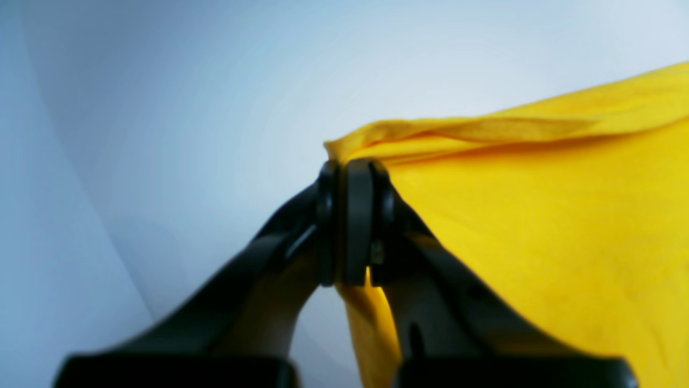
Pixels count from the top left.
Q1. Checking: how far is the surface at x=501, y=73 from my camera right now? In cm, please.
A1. ~22.4 centimetres

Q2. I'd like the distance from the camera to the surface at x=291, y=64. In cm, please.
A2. ~21.4 centimetres

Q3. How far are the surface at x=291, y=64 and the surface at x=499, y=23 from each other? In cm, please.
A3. ~16.3 centimetres

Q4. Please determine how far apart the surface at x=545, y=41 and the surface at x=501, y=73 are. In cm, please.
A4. ~4.3 centimetres

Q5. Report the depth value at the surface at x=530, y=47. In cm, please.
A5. ~22.5 centimetres

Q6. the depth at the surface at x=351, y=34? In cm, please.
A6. ~21.9 centimetres

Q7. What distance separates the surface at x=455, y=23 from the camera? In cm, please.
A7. ~22.4 centimetres

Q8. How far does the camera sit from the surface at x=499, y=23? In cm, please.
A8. ~22.5 centimetres

